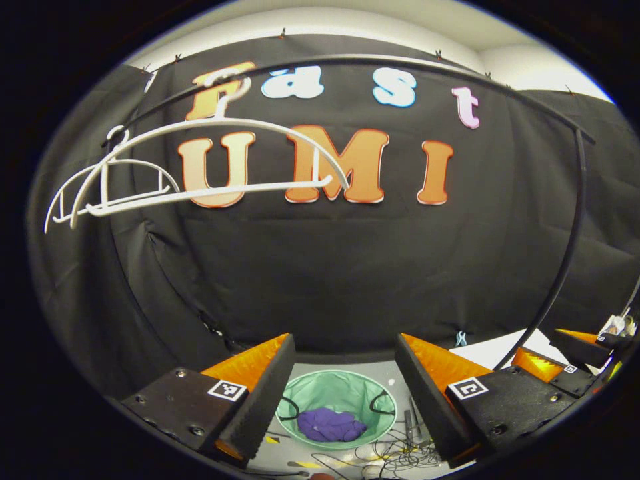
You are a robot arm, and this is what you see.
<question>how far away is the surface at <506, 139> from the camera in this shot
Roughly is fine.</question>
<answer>In camera coordinates, the surface at <506, 139> has a depth of 52 cm.</answer>
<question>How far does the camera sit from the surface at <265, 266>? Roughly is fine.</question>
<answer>The image puts the surface at <265, 266> at a depth of 87 cm.</answer>
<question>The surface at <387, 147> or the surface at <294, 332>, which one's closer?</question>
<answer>In the comparison between the surface at <294, 332> and the surface at <387, 147>, the closer to the camera is the surface at <387, 147>.</answer>
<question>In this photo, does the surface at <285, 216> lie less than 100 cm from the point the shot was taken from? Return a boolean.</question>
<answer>True</answer>
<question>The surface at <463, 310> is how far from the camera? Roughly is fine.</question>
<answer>The distance from the camera to the surface at <463, 310> is 88 cm.</answer>
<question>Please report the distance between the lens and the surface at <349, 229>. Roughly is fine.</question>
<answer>Looking through the camera, the surface at <349, 229> is about 79 cm away.</answer>
